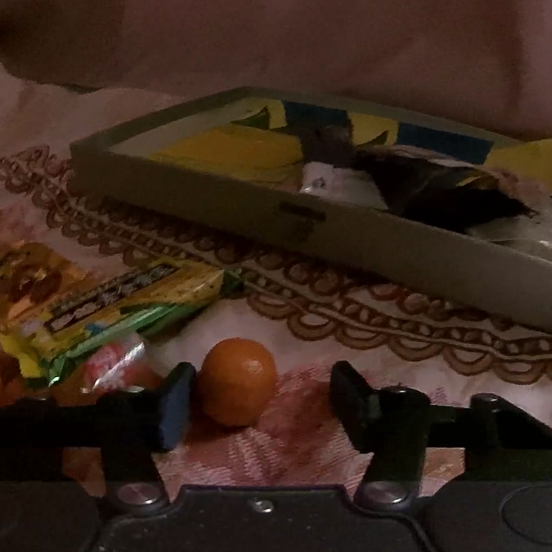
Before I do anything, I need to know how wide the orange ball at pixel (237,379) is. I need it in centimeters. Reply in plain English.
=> The orange ball at pixel (237,379): about 2.7 centimetres.
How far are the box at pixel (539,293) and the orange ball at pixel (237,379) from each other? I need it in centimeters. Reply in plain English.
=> I'd say 13.2 centimetres.
